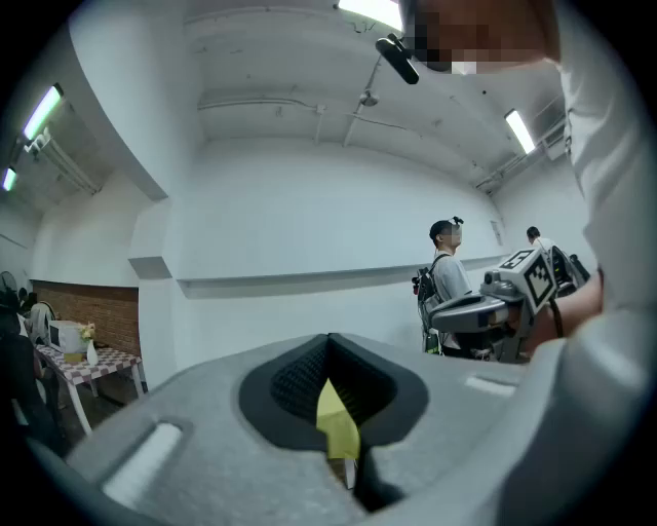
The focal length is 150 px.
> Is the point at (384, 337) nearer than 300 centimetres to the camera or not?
yes
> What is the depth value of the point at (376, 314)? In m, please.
Close to 1.362 metres.
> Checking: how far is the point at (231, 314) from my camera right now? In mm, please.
1113 millimetres, roughly.
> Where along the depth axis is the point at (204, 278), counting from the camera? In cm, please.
Approximately 100.2 centimetres.
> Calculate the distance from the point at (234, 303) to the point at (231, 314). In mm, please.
Somewhere around 97 millimetres.
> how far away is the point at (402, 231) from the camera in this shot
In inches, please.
Approximately 59.4 inches.
